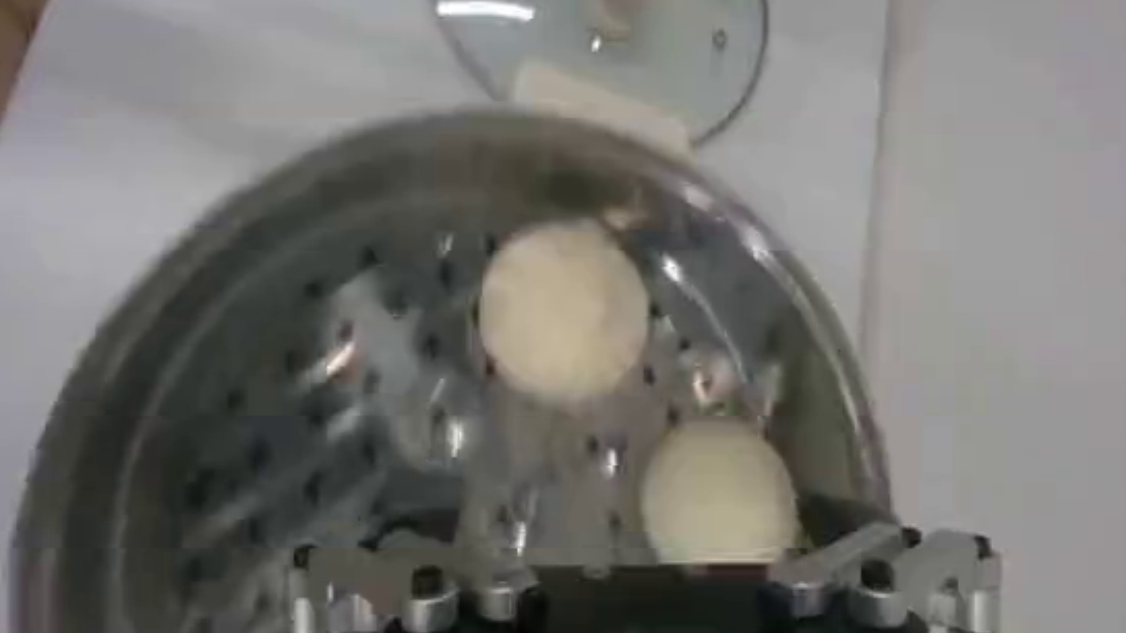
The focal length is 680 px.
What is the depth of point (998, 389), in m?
0.46
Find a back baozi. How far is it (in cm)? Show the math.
Pixel: (564, 311)
Opposite edges: (563, 224), (563, 404)
Apparent span = 404 - 224 = 180 px
Actual span ≈ 7.7 cm
Depth = focal length × actual span / apparent span = 680 × 7.7 / 180 = 29.1 cm
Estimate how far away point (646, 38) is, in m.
0.53
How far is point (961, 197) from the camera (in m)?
0.52
